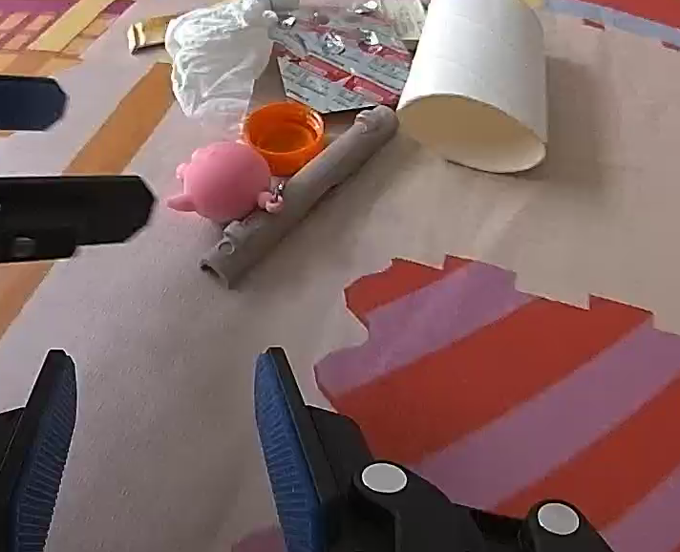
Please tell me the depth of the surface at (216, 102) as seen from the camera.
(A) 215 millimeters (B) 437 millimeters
(A) 215 millimeters
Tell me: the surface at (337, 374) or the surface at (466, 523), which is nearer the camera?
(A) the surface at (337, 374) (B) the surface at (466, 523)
(B) the surface at (466, 523)
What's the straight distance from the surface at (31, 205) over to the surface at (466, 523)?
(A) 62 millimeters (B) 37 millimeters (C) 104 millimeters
(C) 104 millimeters
